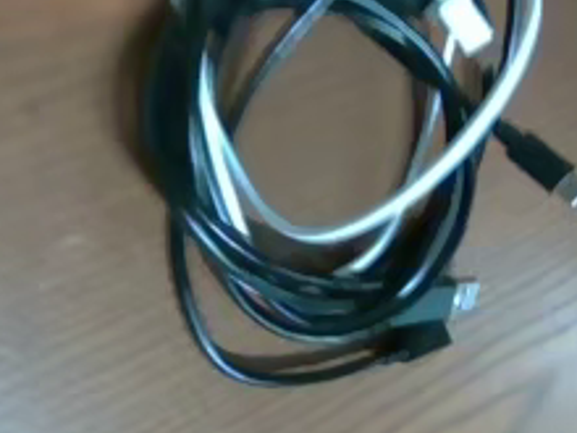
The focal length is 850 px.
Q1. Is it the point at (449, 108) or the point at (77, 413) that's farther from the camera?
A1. point at (449, 108)

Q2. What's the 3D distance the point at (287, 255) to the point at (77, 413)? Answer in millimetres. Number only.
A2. 80

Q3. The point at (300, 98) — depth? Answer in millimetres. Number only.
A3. 263

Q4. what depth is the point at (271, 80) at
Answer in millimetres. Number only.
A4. 255

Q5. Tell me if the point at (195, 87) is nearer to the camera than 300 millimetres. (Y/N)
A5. Y.

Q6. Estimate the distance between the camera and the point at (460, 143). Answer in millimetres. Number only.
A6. 284

